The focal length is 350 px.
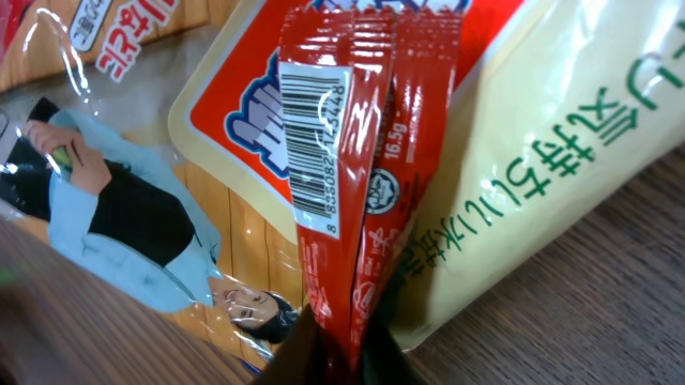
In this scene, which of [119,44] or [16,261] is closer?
[119,44]

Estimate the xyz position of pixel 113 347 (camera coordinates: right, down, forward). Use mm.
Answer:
(-117, 81, 179)

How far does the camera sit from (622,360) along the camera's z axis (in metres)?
0.083

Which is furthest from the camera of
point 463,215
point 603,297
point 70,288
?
point 70,288

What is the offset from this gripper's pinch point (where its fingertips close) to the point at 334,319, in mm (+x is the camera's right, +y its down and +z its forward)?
(-1, -10, -28)

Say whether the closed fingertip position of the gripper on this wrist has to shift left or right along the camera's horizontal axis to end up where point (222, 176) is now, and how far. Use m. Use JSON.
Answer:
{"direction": "left", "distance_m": 0.027}

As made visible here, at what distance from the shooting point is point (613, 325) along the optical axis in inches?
3.23

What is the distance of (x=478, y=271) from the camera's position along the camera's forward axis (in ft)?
0.213

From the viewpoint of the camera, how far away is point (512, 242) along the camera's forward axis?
0.061 metres

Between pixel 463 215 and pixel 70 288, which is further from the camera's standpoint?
pixel 70 288

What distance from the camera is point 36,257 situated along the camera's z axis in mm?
192

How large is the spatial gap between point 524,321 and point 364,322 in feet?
0.168

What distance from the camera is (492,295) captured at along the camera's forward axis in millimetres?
92

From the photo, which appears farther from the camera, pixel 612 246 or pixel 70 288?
pixel 70 288

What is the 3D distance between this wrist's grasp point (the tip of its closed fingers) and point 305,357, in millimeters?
32

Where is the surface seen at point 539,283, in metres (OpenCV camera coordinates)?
(0.051, 0.023, 0.087)

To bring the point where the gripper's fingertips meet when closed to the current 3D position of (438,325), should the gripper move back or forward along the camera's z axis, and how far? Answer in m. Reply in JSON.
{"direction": "back", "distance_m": 0.019}

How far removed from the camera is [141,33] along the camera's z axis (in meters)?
0.073

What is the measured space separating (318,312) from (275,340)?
0.086 ft

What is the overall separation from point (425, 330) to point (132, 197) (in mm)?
75

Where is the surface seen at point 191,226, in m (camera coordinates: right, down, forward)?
(-0.036, 0.008, 0.084)

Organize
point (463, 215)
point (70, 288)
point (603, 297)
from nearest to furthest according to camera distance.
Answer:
point (463, 215), point (603, 297), point (70, 288)

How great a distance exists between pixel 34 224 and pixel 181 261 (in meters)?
0.044

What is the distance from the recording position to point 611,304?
0.081 meters

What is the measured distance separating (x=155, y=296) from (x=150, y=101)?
5.1cm

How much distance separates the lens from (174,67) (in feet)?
0.249
